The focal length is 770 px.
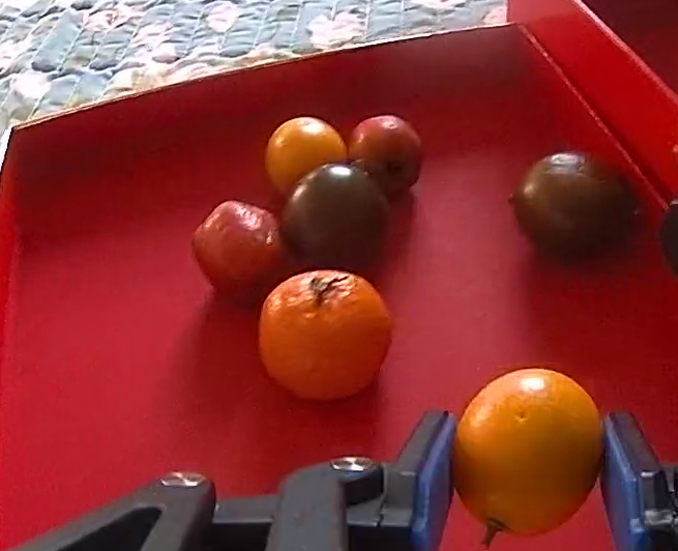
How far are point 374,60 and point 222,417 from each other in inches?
7.02

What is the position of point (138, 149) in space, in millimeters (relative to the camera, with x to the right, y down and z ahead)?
(-92, -55, 338)

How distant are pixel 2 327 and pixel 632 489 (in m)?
0.235

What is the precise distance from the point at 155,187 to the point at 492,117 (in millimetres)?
148

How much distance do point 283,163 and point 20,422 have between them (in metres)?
0.137

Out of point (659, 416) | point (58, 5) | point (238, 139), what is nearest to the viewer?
point (659, 416)

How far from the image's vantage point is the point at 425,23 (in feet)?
1.316

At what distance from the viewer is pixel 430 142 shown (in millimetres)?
324

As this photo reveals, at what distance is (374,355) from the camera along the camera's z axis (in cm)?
23.5

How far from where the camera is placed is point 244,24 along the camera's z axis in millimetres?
418

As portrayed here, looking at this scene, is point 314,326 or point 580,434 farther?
point 314,326

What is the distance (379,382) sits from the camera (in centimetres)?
24.7

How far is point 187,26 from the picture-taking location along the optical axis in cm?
42.2

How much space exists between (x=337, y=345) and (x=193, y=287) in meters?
0.078

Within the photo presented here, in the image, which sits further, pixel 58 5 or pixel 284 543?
pixel 58 5

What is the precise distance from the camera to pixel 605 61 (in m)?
0.270

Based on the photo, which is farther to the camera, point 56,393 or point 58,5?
point 58,5

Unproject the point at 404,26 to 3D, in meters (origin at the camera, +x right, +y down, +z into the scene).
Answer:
(0.032, -0.134, 0.403)

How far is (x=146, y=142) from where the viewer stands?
0.339 m

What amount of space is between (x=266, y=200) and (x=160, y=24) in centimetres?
18.1

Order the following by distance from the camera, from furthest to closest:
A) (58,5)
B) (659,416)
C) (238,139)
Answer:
1. (58,5)
2. (238,139)
3. (659,416)

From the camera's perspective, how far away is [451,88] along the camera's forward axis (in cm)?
34.5

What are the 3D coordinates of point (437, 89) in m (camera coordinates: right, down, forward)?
(0.043, -0.085, 0.345)
